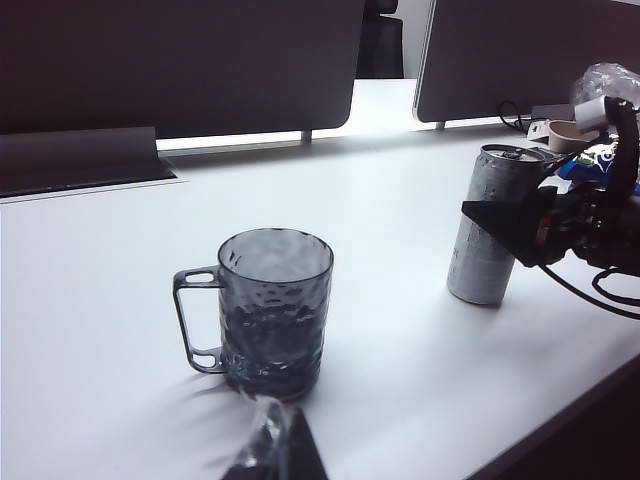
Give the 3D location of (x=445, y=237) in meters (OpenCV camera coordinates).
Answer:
(0.147, -0.005, 0.572)

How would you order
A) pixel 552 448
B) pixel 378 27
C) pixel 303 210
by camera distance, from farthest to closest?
1. pixel 378 27
2. pixel 303 210
3. pixel 552 448

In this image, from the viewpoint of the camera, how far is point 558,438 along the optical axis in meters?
0.323

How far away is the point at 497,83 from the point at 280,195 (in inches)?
29.21

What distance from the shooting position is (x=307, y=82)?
2.748 ft

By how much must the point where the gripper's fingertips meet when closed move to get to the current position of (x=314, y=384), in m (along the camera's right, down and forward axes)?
(-0.001, 0.066, 0.233)

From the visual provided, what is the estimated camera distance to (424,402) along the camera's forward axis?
1.062 ft

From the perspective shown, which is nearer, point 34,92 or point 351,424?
point 351,424

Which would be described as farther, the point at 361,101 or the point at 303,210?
the point at 361,101

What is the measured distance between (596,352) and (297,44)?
0.659 metres

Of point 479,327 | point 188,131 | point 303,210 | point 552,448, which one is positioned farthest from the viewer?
point 188,131

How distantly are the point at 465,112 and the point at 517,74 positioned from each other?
16.4 cm

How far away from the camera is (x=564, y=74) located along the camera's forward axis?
1199 millimetres

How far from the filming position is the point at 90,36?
0.617 m

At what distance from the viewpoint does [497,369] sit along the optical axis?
362 millimetres

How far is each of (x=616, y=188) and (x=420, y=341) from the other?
0.191m

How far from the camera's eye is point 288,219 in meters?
0.575

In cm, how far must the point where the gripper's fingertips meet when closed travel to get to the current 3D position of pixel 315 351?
22.2

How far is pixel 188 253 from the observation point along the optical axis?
1.567 feet

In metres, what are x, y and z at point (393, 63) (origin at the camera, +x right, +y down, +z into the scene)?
(0.351, -0.963, 2.465)

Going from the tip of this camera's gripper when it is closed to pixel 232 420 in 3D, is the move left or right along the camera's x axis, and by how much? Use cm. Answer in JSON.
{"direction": "left", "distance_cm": 5.3}

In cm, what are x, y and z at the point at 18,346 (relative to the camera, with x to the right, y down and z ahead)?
(-22.9, 7.8, 33.6)

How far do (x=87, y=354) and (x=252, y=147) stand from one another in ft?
1.871

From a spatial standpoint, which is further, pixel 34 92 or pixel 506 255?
pixel 34 92

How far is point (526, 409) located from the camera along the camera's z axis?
32.7 centimetres

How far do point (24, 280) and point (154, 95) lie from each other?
387mm

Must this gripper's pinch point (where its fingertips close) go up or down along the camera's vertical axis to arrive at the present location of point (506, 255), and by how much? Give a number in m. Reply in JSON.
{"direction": "up", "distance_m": 0.025}
